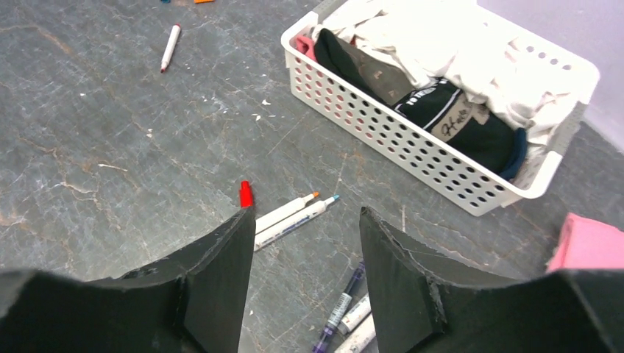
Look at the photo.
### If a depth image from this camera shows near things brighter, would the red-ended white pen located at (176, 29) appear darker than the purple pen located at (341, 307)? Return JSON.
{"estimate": "yes"}

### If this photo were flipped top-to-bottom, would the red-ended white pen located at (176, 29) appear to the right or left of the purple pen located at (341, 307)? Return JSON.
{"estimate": "left"}

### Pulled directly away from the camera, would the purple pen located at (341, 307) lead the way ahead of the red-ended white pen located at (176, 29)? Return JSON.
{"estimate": "no"}

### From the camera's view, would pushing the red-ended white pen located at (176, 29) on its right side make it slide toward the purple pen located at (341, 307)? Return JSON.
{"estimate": "no"}

